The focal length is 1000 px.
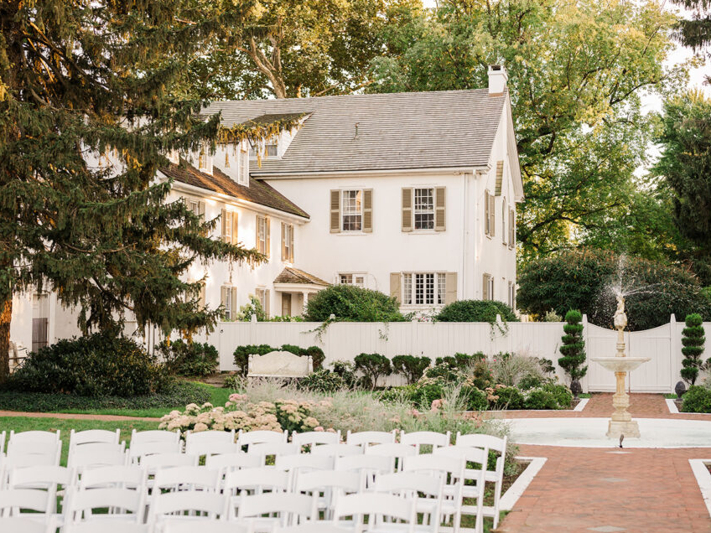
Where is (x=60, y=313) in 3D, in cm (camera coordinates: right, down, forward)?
(-842, 135, 2877)

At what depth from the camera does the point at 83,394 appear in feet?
69.9

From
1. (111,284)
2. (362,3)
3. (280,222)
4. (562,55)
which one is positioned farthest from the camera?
(362,3)

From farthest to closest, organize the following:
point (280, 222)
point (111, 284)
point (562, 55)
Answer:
point (562, 55), point (280, 222), point (111, 284)

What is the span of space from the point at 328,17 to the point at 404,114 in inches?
499

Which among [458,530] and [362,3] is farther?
[362,3]

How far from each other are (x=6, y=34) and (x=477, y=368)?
12832 millimetres

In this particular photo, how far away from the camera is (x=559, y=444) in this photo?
16.2 m

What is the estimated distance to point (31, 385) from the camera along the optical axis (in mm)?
21366

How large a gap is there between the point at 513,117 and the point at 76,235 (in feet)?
93.9

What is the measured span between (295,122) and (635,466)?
12.6 metres

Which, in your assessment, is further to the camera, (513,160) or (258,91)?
(258,91)

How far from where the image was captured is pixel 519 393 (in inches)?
891

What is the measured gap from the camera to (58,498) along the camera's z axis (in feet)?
33.9

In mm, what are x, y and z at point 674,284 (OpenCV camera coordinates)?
(9466, 535, 29564)

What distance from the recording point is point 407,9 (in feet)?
160

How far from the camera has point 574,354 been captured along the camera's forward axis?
1036 inches

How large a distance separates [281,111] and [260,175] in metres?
4.40

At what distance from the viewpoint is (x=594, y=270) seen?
32094 mm

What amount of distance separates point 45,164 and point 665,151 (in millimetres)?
33087

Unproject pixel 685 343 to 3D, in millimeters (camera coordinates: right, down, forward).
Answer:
(8652, 2012, 26122)

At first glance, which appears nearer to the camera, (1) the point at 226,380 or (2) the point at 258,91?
(1) the point at 226,380

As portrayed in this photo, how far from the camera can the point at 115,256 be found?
20586mm
